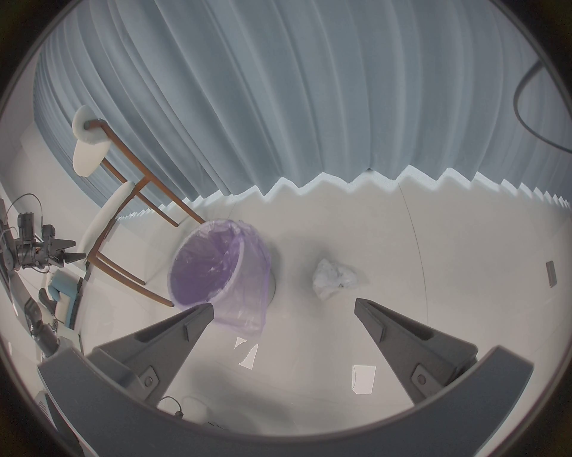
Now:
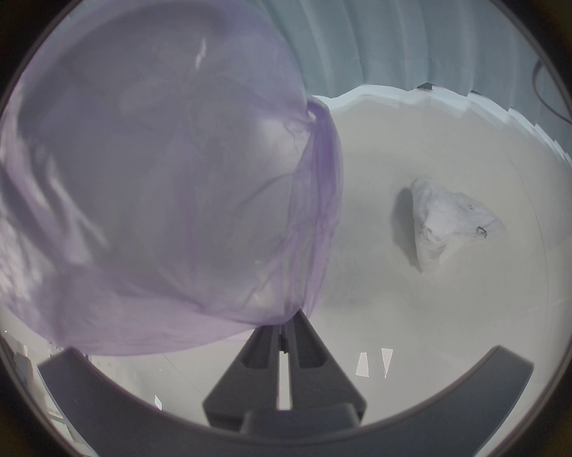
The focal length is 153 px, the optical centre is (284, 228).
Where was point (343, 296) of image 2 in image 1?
[288, 308]
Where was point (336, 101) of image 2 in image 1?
[302, 188]
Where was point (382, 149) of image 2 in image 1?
[318, 234]
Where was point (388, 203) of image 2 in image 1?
[313, 267]
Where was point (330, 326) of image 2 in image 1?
[283, 320]
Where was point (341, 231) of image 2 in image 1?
[290, 280]
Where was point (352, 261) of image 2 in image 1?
[293, 293]
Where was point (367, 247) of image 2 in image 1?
[300, 287]
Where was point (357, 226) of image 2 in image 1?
[297, 278]
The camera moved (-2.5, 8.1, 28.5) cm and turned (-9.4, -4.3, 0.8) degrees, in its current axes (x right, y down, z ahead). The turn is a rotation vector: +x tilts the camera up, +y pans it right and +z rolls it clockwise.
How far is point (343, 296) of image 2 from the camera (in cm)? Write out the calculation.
Match in image 1: (288, 308)
Lens distortion: too large to triangulate
Depth ≈ 17.1 cm
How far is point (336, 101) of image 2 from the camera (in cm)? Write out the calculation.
Match in image 1: (302, 188)
Lens distortion: too large to triangulate
Depth ≈ 35.9 cm
